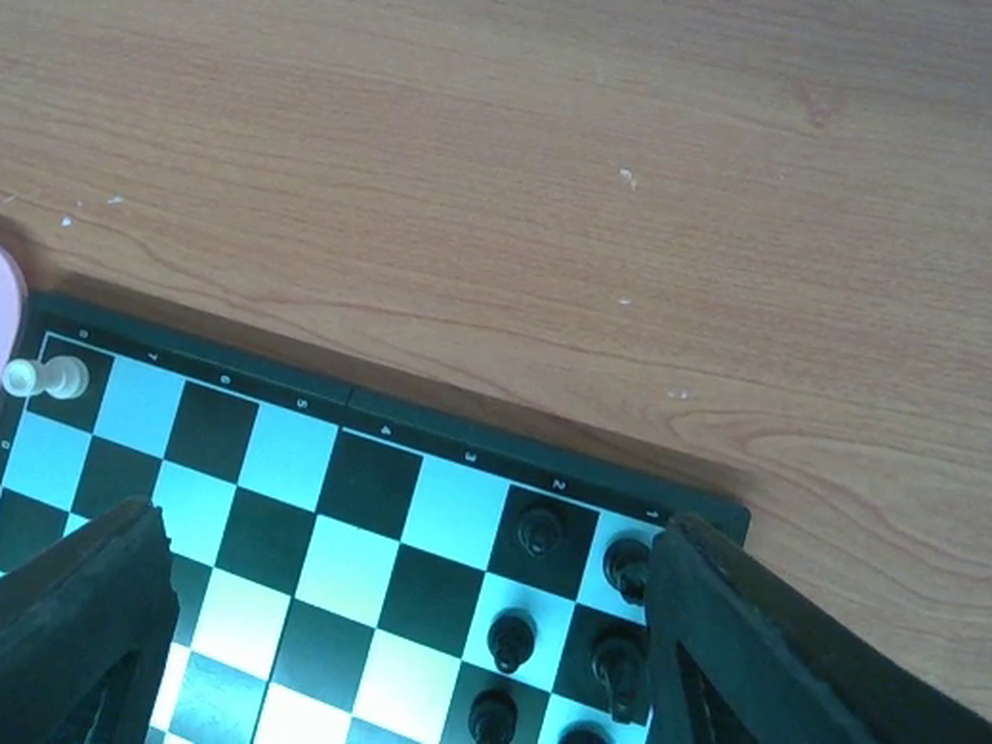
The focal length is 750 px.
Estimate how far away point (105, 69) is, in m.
0.324
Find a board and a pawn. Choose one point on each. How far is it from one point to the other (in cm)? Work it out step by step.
Board: pixel (344, 519), depth ≈ 27.0 cm
Pawn: pixel (60, 376), depth ≈ 28.3 cm
Gap across the image ≈ 12.0 cm
Depth gap = 28.3 - 27.0 = 1.3 cm
Straight-line distance = √(gap across the image² + depth gap²) = √(12.0² + 1.3²) = 12.1 cm
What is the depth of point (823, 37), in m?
0.270
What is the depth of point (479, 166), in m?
0.289
